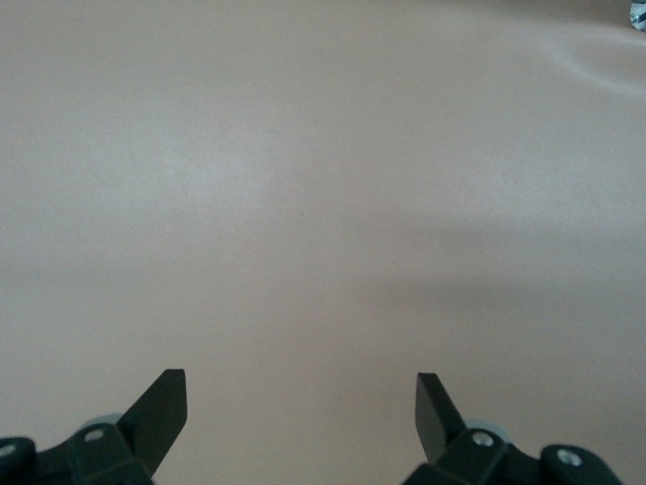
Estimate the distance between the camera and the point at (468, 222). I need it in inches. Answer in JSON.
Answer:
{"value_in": 23.0}
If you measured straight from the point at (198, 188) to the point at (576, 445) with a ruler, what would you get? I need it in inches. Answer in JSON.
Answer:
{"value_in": 28.1}
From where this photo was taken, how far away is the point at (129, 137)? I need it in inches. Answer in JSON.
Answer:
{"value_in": 22.5}
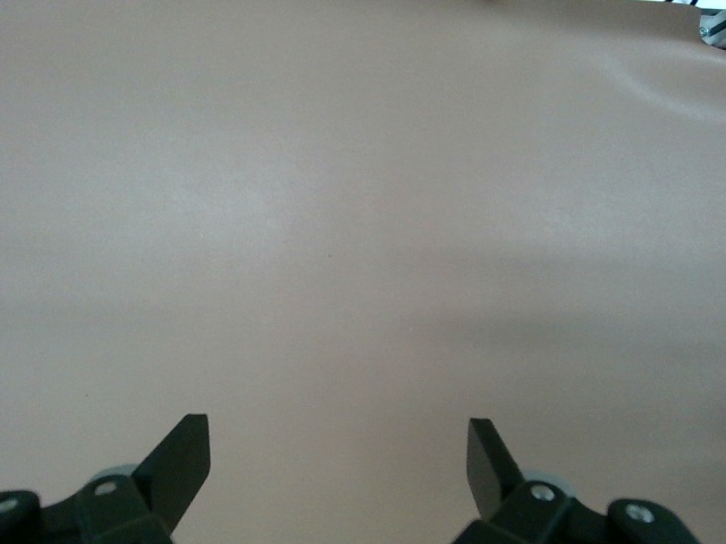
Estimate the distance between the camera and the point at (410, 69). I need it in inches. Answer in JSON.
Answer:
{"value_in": 21.6}
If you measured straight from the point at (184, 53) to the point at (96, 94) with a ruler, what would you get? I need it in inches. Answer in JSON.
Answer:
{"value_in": 4.8}
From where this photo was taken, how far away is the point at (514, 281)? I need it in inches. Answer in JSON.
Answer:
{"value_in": 22.7}
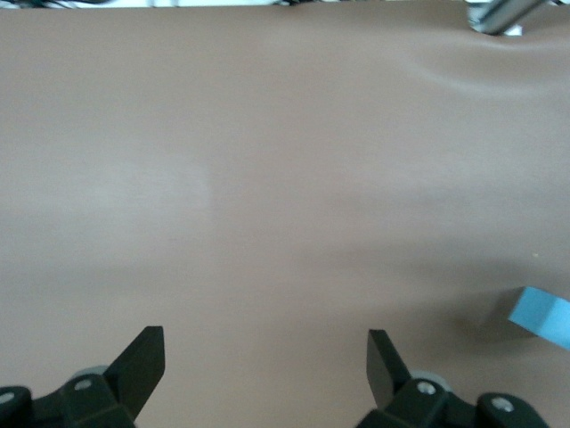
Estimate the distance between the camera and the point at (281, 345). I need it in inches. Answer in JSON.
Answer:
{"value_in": 20.6}
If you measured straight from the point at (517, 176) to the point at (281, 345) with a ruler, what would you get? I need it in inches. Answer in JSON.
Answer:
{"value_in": 17.3}
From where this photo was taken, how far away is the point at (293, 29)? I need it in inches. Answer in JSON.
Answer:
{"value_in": 19.5}
